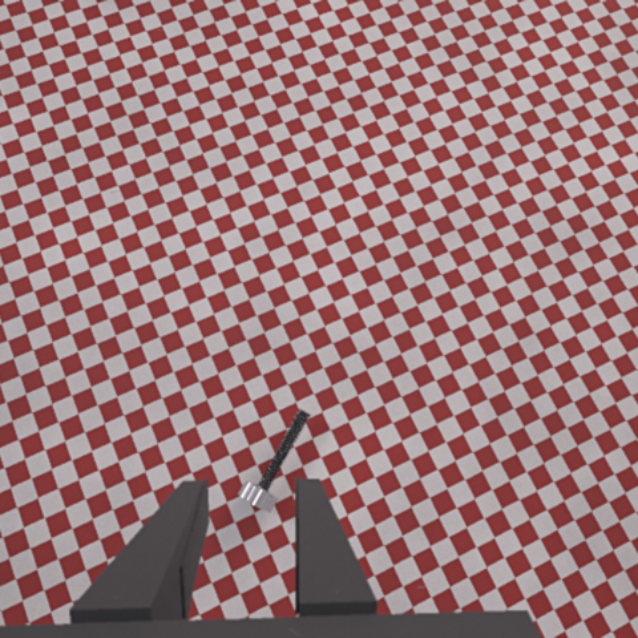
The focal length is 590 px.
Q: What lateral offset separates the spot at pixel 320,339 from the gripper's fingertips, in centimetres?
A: 2.0 cm to the right
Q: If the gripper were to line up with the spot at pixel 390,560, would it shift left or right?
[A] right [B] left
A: [A] right
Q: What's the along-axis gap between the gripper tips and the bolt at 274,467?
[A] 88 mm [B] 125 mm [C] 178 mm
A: [A] 88 mm
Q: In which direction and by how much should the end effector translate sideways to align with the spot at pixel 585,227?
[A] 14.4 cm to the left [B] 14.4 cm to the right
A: [B] 14.4 cm to the right
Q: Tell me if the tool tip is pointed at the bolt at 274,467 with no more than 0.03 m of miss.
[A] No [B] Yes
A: [A] No
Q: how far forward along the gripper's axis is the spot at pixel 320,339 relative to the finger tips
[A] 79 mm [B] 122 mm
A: [B] 122 mm
